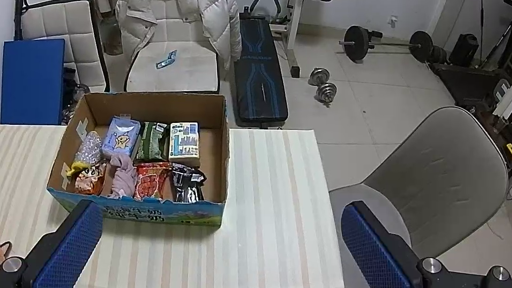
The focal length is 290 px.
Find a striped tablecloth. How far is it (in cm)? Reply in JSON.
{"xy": [269, 223], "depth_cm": 53.3}
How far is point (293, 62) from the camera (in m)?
1.971
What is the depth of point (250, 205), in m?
0.557
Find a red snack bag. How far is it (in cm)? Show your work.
Pixel: (152, 180)
Opposite edges: (137, 180), (168, 180)
Span in pixels = 168 - 137 = 31 px
Actual span ~ 6.1 cm
Distance from the camera = focal length * actual span / span in pixels = 290 * 6.1 / 31 = 57.1 cm
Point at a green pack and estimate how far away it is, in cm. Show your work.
Pixel: (152, 141)
Opposite edges: (139, 141), (167, 144)
Span in pixels = sqrt((167 - 139)**2 + (144 - 141)**2) = 28 px
Actual span ~ 6.0 cm
Distance from the camera = focal length * actual span / span in pixels = 290 * 6.0 / 28 = 62.1 cm
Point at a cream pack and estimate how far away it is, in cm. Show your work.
Pixel: (184, 141)
Opposite edges: (169, 143), (199, 143)
Span in pixels = 199 - 169 = 30 px
Actual span ~ 6.0 cm
Distance from the camera = focal length * actual span / span in pixels = 290 * 6.0 / 30 = 58.0 cm
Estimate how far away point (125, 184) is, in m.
0.516
